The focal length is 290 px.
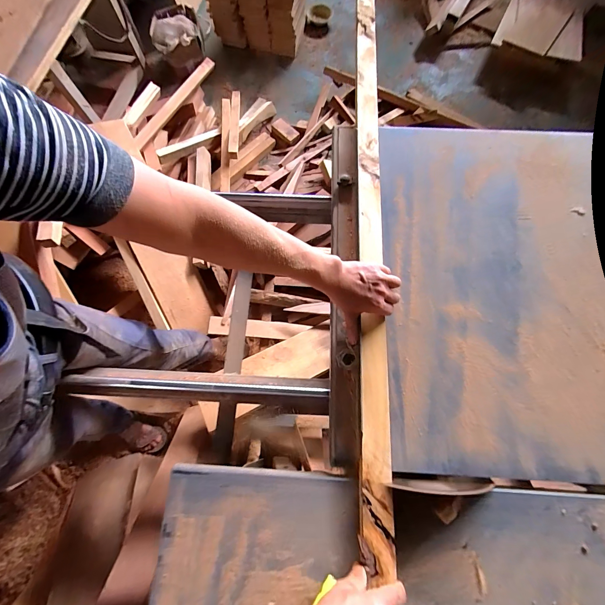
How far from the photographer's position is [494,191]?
62.3 centimetres

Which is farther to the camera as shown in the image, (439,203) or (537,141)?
(537,141)

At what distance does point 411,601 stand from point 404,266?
1.698ft

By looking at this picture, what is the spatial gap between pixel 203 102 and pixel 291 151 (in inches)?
20.54

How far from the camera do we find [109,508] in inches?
37.77

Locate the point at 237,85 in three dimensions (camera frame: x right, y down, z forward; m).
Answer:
(-0.400, -1.328, 1.721)

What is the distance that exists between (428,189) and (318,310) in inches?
23.67

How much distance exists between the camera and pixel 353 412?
1.616 feet

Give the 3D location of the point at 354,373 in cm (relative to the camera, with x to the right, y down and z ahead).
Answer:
(8.9, 12.2, 51.2)

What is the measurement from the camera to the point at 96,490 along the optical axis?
100.4 cm

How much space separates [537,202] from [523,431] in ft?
1.521

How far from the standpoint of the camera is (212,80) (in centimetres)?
161.2

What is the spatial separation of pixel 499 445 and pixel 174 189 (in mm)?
592

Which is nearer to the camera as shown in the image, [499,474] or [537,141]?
[499,474]

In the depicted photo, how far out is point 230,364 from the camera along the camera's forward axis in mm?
642

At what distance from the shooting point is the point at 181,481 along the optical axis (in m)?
0.459

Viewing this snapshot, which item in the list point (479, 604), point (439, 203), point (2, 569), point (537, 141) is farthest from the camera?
point (2, 569)

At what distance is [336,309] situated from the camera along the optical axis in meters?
0.543

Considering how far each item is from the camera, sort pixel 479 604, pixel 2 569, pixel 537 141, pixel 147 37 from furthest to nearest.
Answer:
pixel 147 37 → pixel 2 569 → pixel 537 141 → pixel 479 604

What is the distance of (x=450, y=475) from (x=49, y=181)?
0.617m

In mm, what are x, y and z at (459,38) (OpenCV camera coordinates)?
(980, -1655, 1808)

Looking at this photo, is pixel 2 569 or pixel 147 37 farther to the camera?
pixel 147 37

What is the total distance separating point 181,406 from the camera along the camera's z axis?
1113mm
